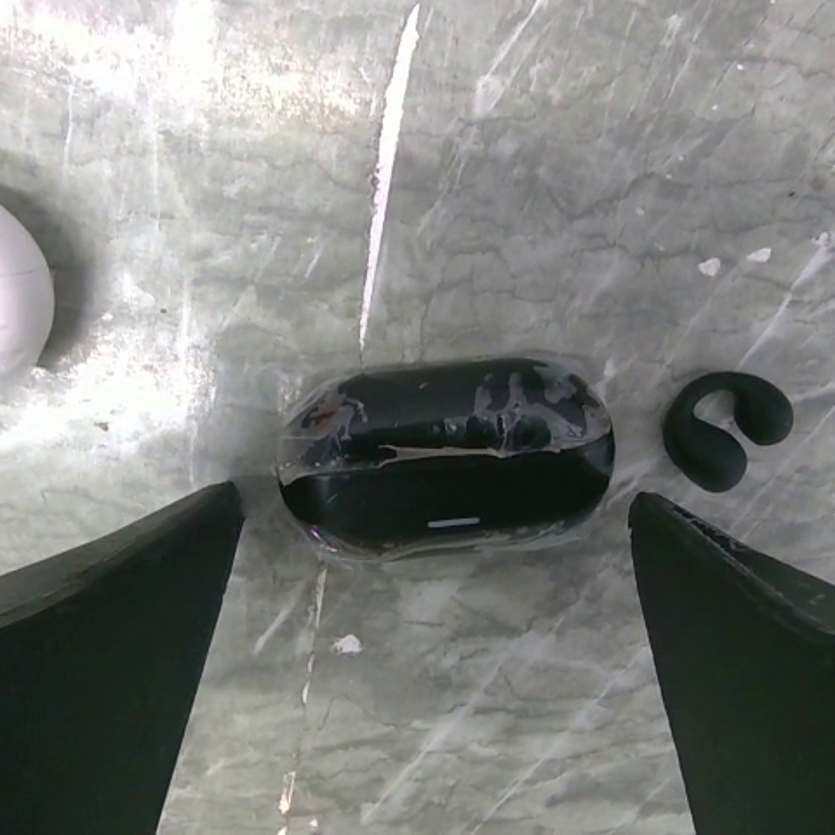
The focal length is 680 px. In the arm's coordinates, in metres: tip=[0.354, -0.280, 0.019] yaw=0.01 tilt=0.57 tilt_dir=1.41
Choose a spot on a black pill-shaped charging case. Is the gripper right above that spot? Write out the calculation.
Black pill-shaped charging case: pixel (411, 460)
Going straight down, the gripper lands at: (433, 502)
Offset right in the picture: about -0.005 m
Offset up in the picture: about 0.018 m
Picture right, in the arm's axes = (cos(yaw), sin(yaw)) = (cos(0.01), sin(0.01)) = (1.000, 0.010)
Picture up, in the arm's axes = (-sin(yaw), cos(yaw)) = (-0.010, 1.000)
Move = offset right * picture right + offset up * picture up = -0.005 * (1.000, 0.010) + 0.018 * (-0.010, 1.000) = (-0.005, 0.018) m
New position = tip + move = (0.354, -0.280) + (-0.005, 0.018) = (0.349, -0.262) m
Length of the move = sqrt((-0.005)^2 + 0.018^2) = 0.019 m
Lined up (within 0.02 m)? 0.019 < 0.02, so yes
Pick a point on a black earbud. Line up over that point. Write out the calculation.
Black earbud: pixel (703, 451)
Going straight down, the gripper lands at: (433, 502)
Offset right in the picture: about 0.058 m
Offset up in the picture: about 0.013 m
Picture right, in the arm's axes = (cos(yaw), sin(yaw)) = (cos(0.01), sin(0.01)) = (1.000, 0.010)
Picture up, in the arm's axes = (-sin(yaw), cos(yaw)) = (-0.010, 1.000)
Move = offset right * picture right + offset up * picture up = 0.058 * (1.000, 0.010) + 0.013 * (-0.010, 1.000) = (0.058, 0.014) m
New position = tip + move = (0.354, -0.280) + (0.058, 0.014) = (0.412, -0.266) m
Length of the move = sqrt(0.058^2 + 0.014^2) = 0.060 m
Already lined up (within 0.02 m)? 0.060 >= 0.02, so no
